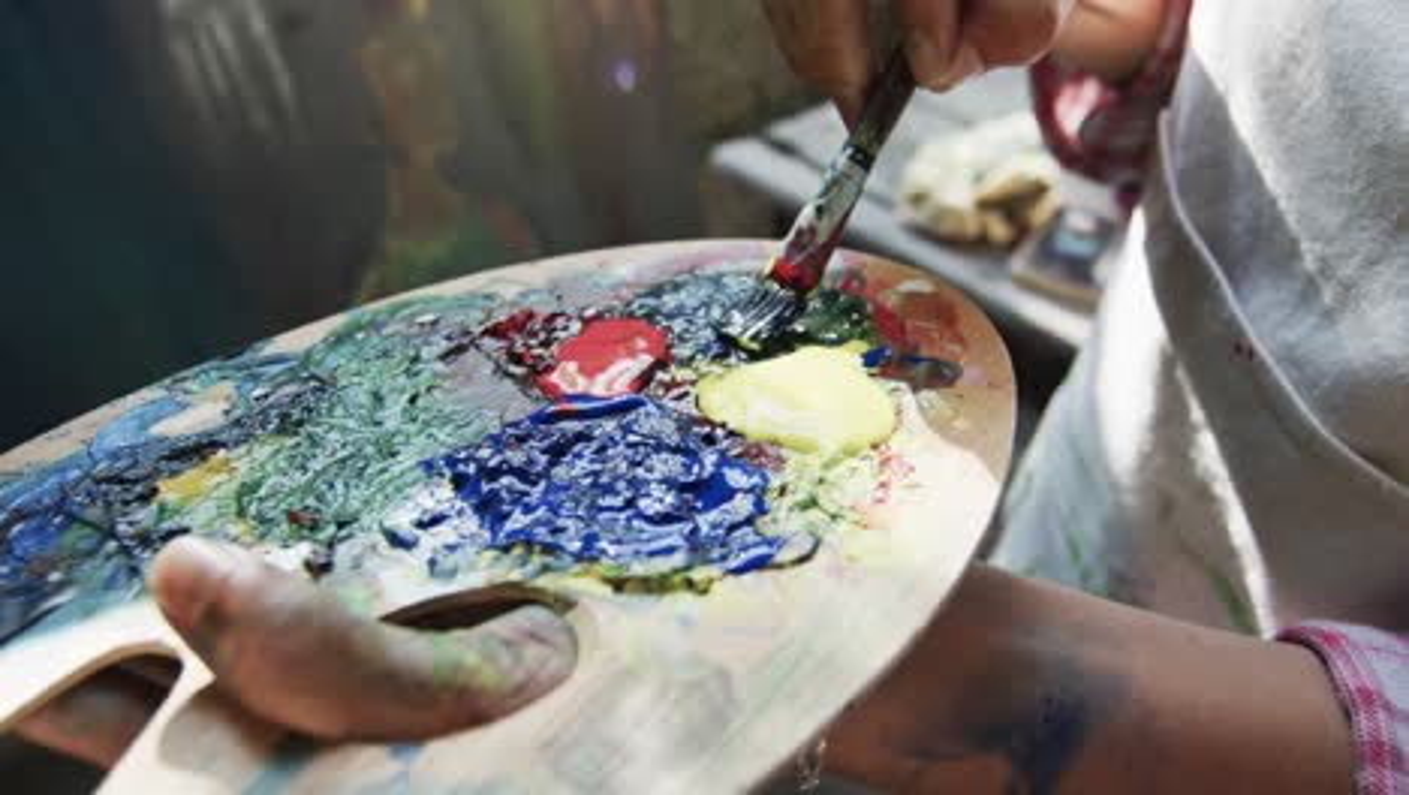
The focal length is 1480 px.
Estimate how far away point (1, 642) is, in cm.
32.6
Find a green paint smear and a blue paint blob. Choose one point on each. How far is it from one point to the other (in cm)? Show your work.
Green paint smear: at (350, 432), depth ≈ 37.4 cm
Blue paint blob: at (612, 489), depth ≈ 34.8 cm
Gap across the image ≈ 6.9 cm
Depth gap = 37.4 - 34.8 = 2.6 cm
Straight-line distance = sqrt(gap across the image^2 + depth gap^2) = sqrt(6.9^2 + 2.6^2) = 7.4 cm
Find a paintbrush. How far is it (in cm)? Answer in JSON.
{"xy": [823, 215], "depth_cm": 40.6}
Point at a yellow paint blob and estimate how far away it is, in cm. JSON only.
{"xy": [802, 402], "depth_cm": 37.1}
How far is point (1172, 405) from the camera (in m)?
0.413
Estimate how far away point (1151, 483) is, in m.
0.425
